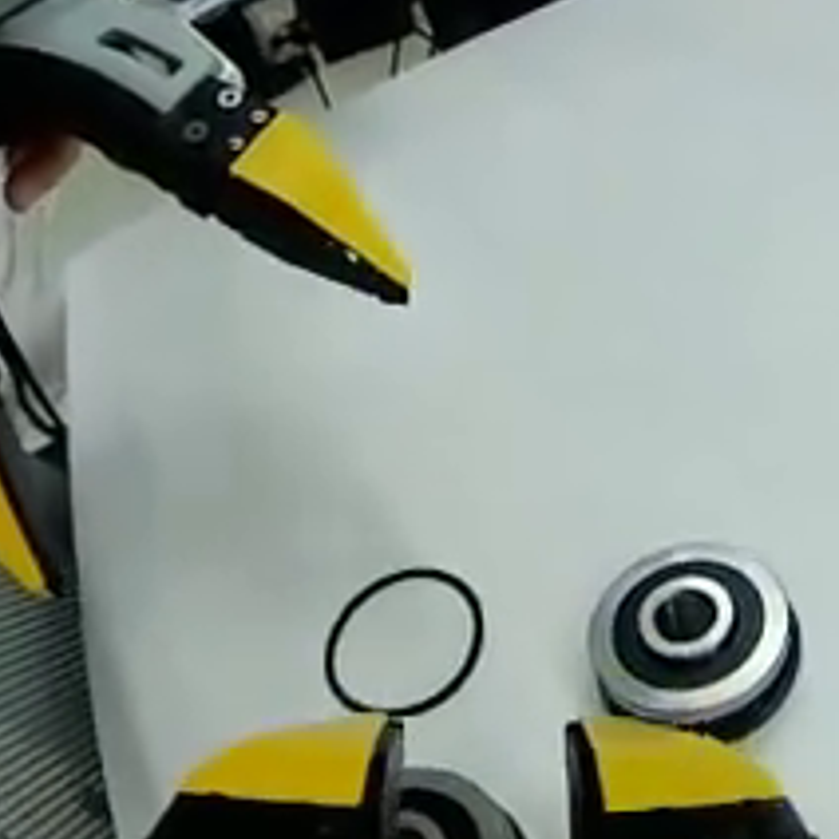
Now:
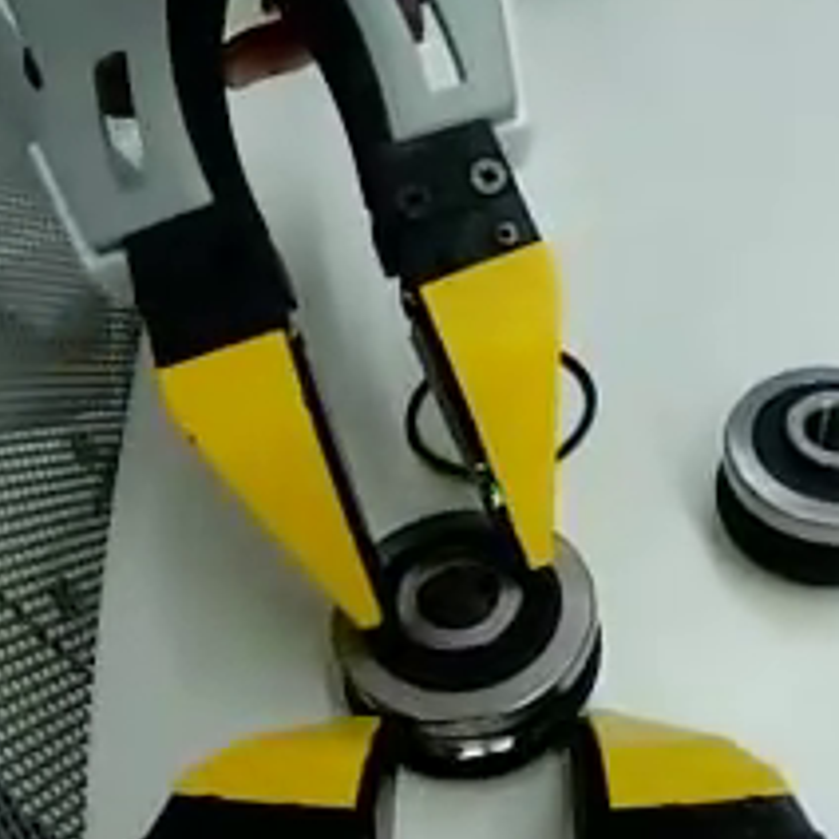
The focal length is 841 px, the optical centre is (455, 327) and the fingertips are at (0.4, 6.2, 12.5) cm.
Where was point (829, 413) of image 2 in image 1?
[674, 603]
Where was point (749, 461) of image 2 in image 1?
[616, 670]
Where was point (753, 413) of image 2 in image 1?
[610, 619]
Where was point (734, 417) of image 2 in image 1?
[594, 625]
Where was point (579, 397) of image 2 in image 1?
[467, 622]
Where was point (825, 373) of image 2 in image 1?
[666, 558]
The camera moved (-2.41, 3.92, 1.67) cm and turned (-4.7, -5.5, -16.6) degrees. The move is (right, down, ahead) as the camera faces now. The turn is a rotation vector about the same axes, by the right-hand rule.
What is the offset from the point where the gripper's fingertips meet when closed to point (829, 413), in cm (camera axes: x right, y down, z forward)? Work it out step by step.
In image 1: (674, 603)
Lens distortion: too large to triangulate
Estimated depth ~ 14.2 cm
Right of the camera ~ 6.8 cm
Down from the camera ~ 1.6 cm
Offset = (right, down, depth) - fingertips = (6.8, 1.6, 14.2) - (0.4, 6.2, 12.5) = (6.4, -4.6, 1.7) cm
Is that point where the fingertips would close? no
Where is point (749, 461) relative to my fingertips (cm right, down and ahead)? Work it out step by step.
In image 1: (616, 670)
Lens distortion: too large to triangulate
Estimated depth ~ 13.9 cm
Right of the camera ~ 5.1 cm
Down from the camera ~ 2.3 cm
Offset = (right, down, depth) - fingertips = (5.1, 2.3, 13.9) - (0.4, 6.2, 12.5) = (4.7, -3.9, 1.4) cm
Is that point where the fingertips would close? no
